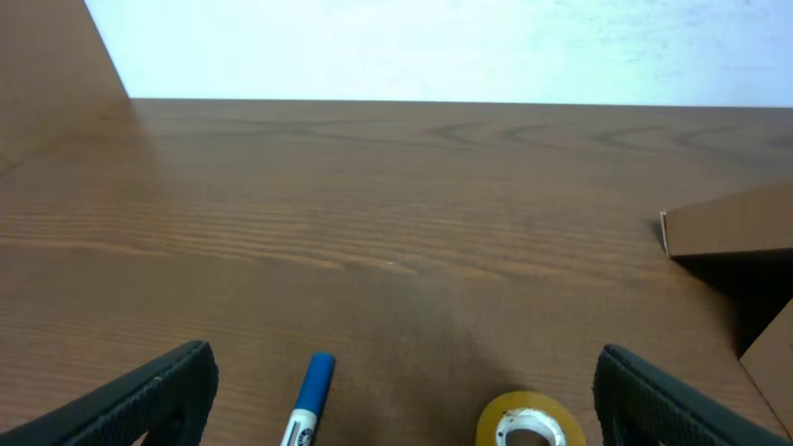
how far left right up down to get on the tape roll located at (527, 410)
right 7.0 cm, down 11.6 cm
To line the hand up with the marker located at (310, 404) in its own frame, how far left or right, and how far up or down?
left 5.1 cm, down 12.3 cm
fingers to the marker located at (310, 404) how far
around 16.1 cm
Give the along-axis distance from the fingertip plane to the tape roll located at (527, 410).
around 8.1 cm
